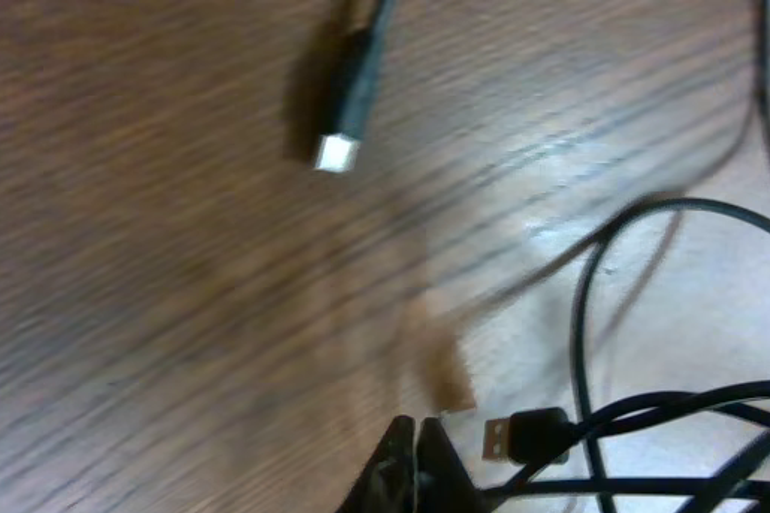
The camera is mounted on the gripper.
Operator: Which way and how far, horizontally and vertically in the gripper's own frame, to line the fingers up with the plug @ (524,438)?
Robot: right by 1.3 inches, down by 1.7 inches
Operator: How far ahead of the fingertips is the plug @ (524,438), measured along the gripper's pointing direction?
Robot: 1.8 inches
